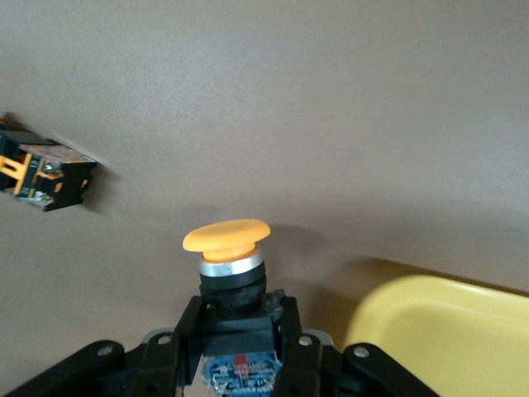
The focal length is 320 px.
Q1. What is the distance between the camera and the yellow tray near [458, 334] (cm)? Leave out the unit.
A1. 18.6

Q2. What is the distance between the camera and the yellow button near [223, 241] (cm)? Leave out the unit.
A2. 14.3

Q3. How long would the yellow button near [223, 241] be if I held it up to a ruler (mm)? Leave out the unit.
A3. 40

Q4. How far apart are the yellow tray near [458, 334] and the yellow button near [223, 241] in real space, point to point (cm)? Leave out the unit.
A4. 15.1

